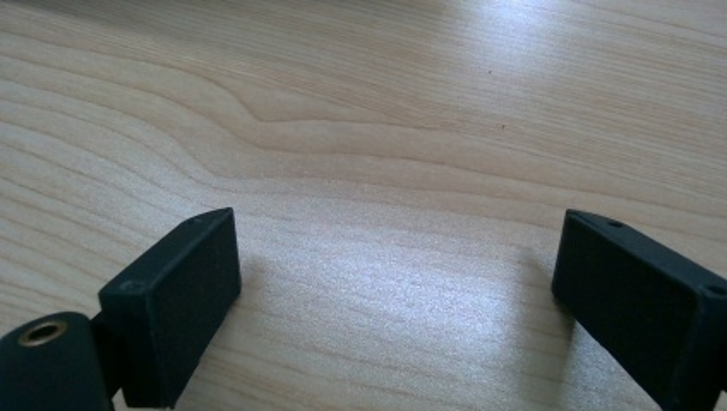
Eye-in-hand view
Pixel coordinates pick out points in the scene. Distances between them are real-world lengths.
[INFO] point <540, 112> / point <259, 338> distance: 11.6cm
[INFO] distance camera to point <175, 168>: 11.9cm
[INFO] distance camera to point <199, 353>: 6.9cm
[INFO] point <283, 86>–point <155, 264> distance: 9.1cm
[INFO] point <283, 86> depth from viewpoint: 13.5cm
